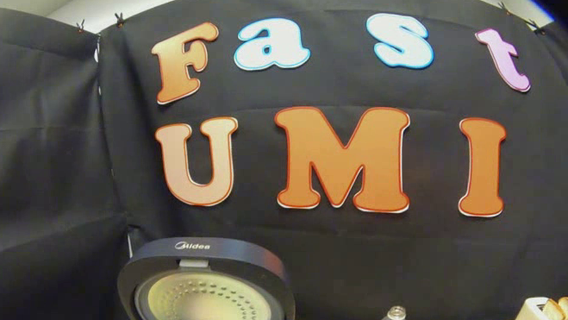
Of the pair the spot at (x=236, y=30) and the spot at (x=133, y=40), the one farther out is the spot at (x=133, y=40).
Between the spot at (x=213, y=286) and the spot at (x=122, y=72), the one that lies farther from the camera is the spot at (x=122, y=72).
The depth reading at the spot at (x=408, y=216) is 26.6 in.
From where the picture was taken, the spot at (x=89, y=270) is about 28.2 in away.
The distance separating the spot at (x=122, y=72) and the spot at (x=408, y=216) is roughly 48.2 in.
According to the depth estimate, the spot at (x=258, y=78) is 32.6 in from the camera.
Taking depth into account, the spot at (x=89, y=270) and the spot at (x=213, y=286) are 30.6 in apart.
